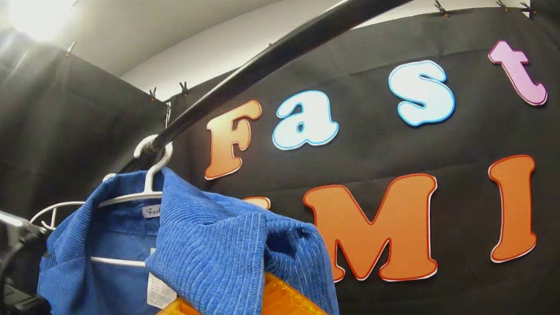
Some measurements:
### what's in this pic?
Clothes hang on a dark rail in front of a black backdrop decorated with big colorful letters.

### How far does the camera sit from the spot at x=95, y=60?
210.7cm

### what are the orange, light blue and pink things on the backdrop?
They're large decorative cutout letters.

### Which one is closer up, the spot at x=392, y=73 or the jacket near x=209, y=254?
The jacket near x=209, y=254

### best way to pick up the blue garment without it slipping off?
lift it by the hanger's hook

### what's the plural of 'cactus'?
cacti or cactuses

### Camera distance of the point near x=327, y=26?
12.1cm

